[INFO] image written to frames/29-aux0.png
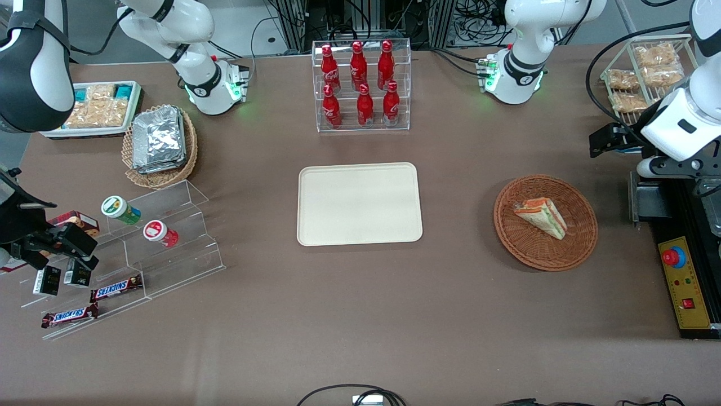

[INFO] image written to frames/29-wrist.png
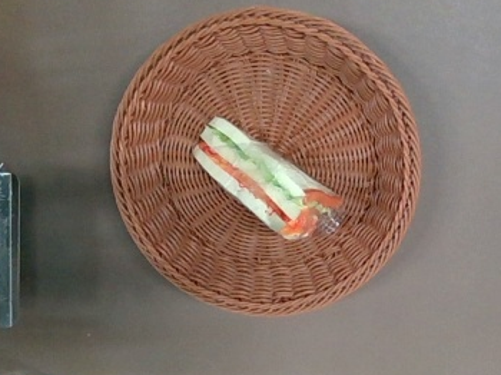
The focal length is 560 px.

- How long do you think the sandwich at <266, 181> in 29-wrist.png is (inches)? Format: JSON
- {"estimate_in": 6.4}
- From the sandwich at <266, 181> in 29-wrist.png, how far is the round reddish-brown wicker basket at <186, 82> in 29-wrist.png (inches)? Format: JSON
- {"estimate_in": 5.6}
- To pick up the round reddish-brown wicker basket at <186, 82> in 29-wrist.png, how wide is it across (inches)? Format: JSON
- {"estimate_in": 11.5}
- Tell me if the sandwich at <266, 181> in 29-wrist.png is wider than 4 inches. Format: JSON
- {"estimate": false}
